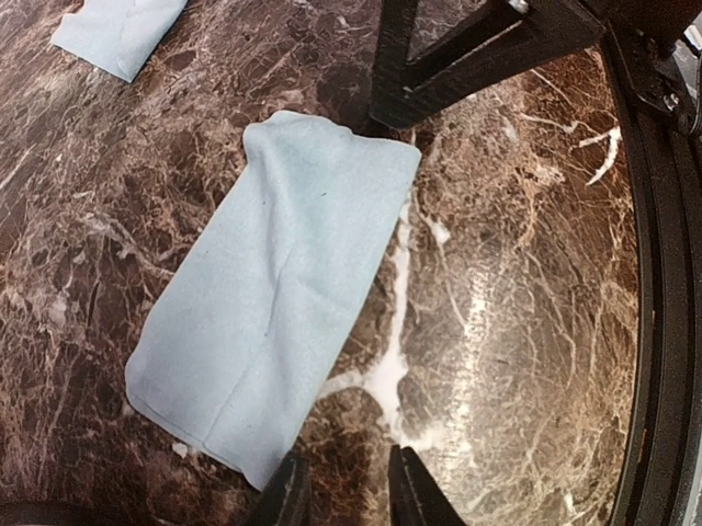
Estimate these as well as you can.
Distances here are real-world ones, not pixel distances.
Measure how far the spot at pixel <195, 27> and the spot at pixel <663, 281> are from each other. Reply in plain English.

The distance is about 278 mm.

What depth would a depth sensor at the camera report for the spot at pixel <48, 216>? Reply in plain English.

I'd say 135 mm.

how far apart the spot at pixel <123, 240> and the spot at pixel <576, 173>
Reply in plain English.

About 202 mm apart.

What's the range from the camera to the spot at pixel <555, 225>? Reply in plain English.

142 mm, roughly.

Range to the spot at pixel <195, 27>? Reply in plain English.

The depth is 170 mm.

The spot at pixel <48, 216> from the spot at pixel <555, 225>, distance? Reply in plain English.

I get 225 mm.

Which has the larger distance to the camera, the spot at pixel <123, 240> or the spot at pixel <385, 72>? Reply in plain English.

It's the spot at pixel <123, 240>.

